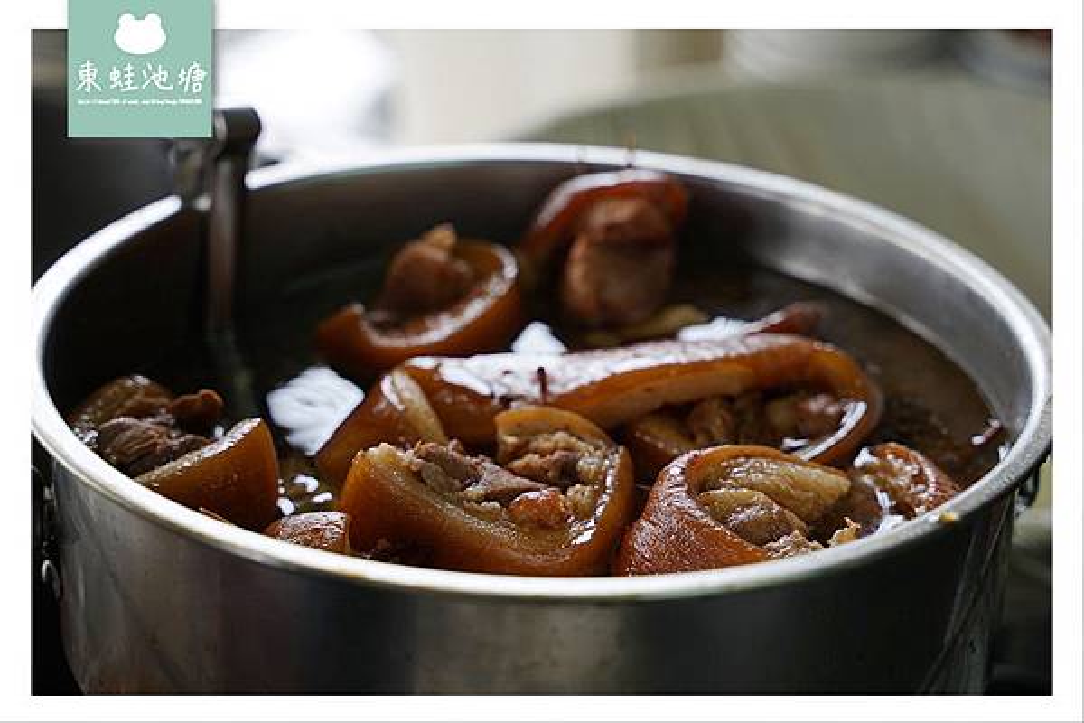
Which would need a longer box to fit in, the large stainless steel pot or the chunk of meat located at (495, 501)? large stainless steel pot
